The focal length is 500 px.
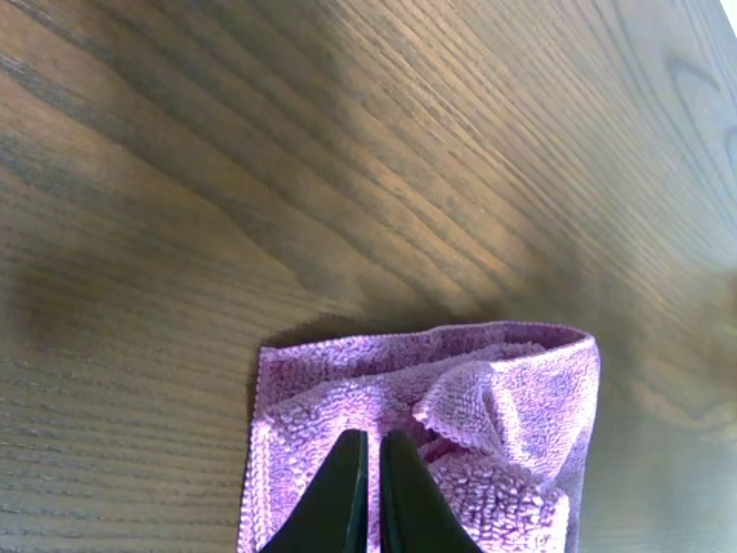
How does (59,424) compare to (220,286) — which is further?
(220,286)

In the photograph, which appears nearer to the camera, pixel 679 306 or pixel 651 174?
pixel 651 174

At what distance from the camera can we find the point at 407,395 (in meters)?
0.152

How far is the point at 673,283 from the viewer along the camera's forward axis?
1.239ft

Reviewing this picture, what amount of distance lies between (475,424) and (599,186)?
0.705 feet

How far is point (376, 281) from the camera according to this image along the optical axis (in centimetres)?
19.4

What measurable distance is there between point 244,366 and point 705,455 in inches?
18.35

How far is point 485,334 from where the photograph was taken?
0.210m

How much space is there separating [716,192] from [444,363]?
0.387 meters

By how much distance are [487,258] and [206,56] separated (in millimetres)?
147

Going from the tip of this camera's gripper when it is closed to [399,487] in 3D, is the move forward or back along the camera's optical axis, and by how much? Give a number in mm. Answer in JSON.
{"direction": "back", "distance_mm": 27}

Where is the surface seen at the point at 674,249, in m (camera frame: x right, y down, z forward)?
(0.233, -0.020, 0.376)

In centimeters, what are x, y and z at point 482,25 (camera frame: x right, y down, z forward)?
(5.2, -11.4, 22.5)

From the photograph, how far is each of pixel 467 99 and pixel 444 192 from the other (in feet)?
0.146

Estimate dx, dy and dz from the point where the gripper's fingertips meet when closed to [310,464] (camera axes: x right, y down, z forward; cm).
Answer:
(-1.6, 2.1, 5.0)

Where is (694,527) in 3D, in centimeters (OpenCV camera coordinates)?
(29.1, 22.4, 43.8)

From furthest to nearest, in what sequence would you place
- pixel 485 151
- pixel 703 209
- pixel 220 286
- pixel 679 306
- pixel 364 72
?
pixel 703 209 > pixel 679 306 > pixel 485 151 > pixel 364 72 > pixel 220 286

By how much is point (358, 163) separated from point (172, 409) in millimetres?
105

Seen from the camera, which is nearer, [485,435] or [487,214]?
[485,435]

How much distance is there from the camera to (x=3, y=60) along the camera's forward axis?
11.8cm

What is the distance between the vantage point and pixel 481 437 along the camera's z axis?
0.141 m

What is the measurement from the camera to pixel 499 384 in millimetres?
153

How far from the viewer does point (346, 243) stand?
0.184 meters

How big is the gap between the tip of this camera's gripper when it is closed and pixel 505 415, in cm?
7.1

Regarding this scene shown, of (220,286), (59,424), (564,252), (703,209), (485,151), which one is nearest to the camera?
(59,424)

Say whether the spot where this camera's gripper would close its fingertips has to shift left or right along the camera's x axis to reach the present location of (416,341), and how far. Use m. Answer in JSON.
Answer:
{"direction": "right", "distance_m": 0.019}

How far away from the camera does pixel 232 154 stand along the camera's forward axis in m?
0.155
